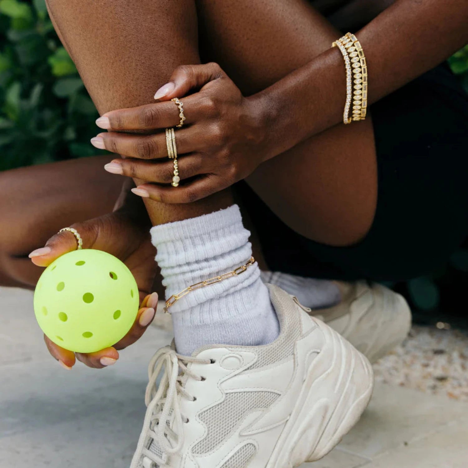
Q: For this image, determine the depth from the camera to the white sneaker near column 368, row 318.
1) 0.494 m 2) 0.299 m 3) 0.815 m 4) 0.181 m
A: 3)
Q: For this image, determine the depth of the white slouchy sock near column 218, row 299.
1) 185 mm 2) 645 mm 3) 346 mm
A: 2)
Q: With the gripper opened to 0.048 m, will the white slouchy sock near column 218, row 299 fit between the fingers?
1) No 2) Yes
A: 1)
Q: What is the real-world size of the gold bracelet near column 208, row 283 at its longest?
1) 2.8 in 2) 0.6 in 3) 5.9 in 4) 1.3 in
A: 1)
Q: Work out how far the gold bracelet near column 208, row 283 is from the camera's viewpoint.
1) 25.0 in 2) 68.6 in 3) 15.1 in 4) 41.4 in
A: 1)
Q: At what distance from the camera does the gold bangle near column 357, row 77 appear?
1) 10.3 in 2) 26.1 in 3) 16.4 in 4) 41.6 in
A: 2)
